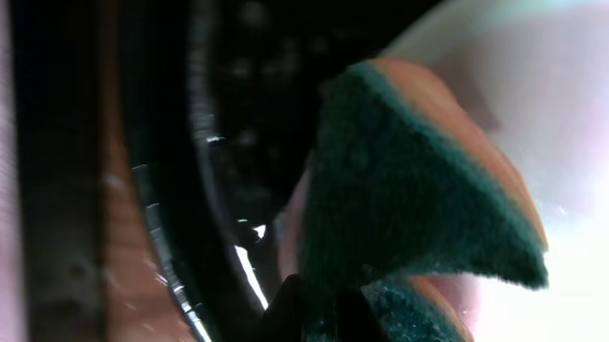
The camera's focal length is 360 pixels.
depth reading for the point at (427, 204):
0.097 metres.
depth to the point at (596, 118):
0.102 metres.
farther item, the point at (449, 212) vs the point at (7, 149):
The point at (7, 149).
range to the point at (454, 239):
0.099 metres.
